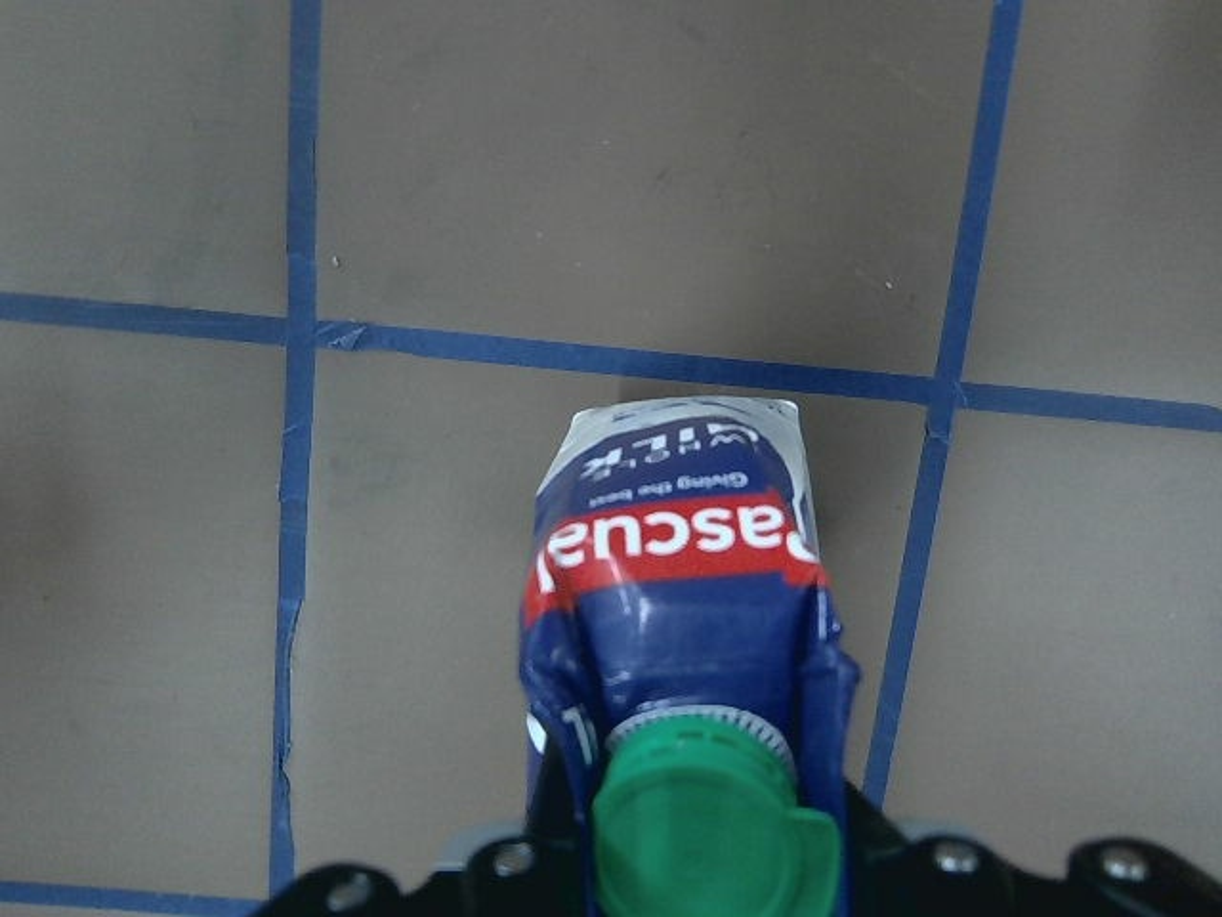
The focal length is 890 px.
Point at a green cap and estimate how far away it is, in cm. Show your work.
Location: (701, 830)
Opposite edges: (594, 816), (829, 816)
Apparent span = 829 - 594 = 235 px
Real span: about 3.4 cm
Distance = focal length * real span / apparent span = 890 * 3.4 / 235 = 12.9 cm
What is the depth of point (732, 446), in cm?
16.7
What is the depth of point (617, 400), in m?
0.32
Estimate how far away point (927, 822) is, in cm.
36.0
